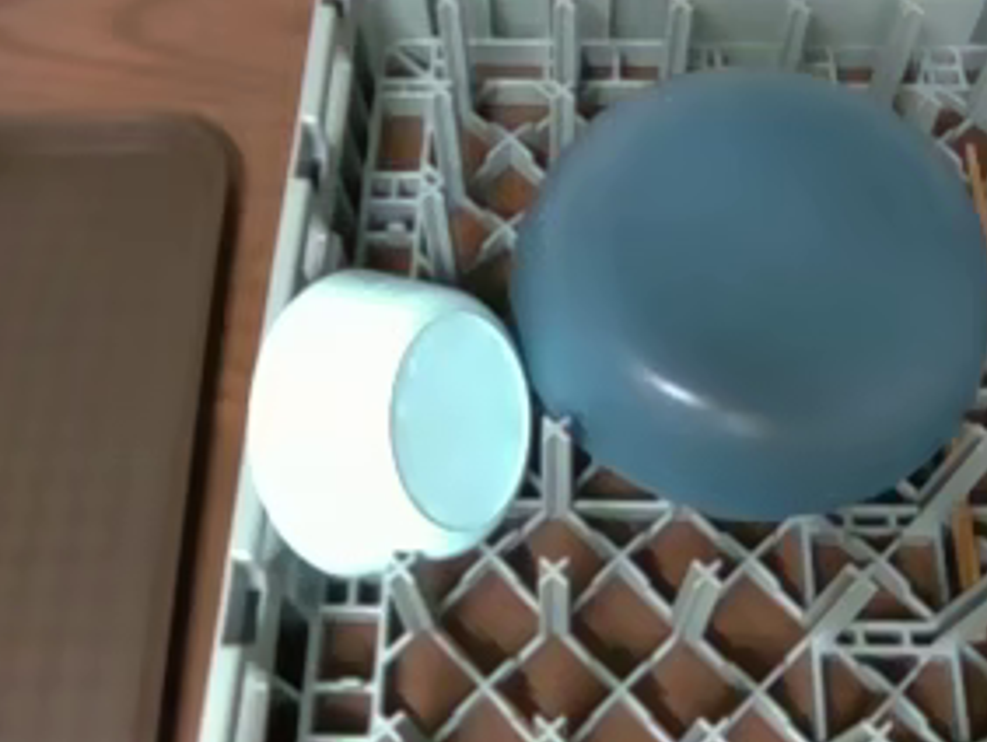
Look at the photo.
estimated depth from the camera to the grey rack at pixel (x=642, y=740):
45 centimeters
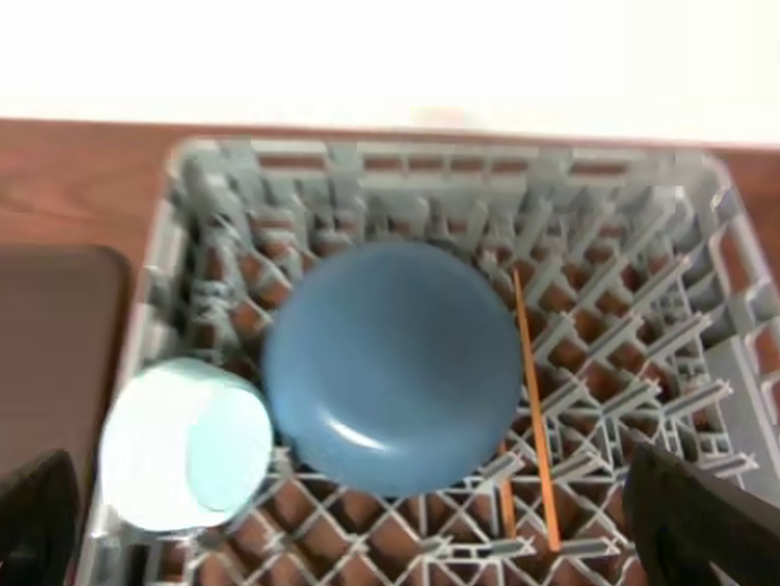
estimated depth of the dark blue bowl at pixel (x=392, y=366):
37 centimeters
